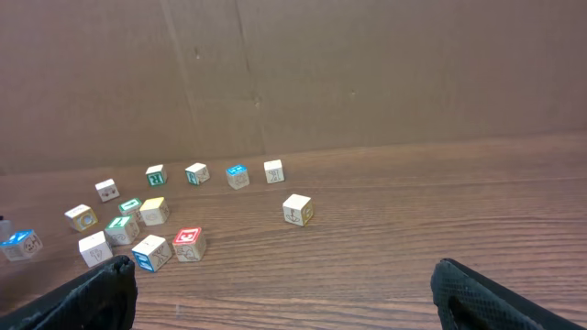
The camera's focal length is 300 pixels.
### To put the letter cube at (x=151, y=251) at the image centre by turning the camera, should the camera turn left or right?
left

### If the gripper must move away from the green-bordered white cube at (x=121, y=229), should it shift left or right in this view?
right

